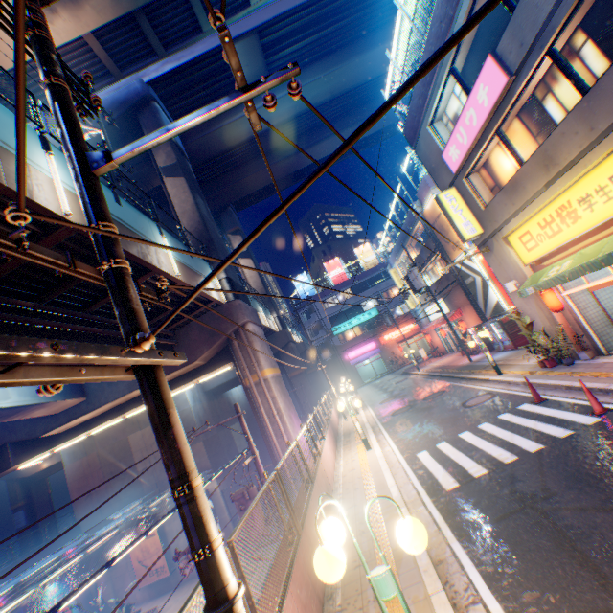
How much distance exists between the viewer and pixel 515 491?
6164mm

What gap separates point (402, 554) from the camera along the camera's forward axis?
5.58 metres

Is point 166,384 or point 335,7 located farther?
point 335,7

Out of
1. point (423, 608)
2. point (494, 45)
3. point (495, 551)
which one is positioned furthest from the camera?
point (494, 45)

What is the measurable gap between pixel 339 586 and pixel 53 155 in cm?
1143

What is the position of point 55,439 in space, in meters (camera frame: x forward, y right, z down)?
(17.97, -14.74, 7.78)

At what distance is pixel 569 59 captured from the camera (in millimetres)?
7867

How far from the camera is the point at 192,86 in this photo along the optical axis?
22.4m

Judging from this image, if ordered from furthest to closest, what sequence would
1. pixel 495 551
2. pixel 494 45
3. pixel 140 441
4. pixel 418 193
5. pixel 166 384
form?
pixel 140 441 > pixel 418 193 > pixel 494 45 > pixel 495 551 > pixel 166 384

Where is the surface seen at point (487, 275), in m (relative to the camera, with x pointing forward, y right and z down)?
(19.48, 11.48, -1.98)

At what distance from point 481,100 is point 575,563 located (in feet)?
39.4

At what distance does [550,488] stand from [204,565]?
6669 mm

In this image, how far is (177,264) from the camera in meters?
12.9

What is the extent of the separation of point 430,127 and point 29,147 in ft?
47.0

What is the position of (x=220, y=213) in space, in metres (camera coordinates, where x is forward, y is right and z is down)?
(34.25, -9.58, -10.44)

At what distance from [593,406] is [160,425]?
32.8 ft

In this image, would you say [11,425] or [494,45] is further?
[11,425]

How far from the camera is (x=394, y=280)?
36156 millimetres

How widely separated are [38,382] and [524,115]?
43.7ft

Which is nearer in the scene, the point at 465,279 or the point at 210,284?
the point at 210,284

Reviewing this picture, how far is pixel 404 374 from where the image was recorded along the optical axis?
3516 cm

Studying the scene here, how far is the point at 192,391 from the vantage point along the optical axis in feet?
90.7

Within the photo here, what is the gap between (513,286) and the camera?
12688 millimetres
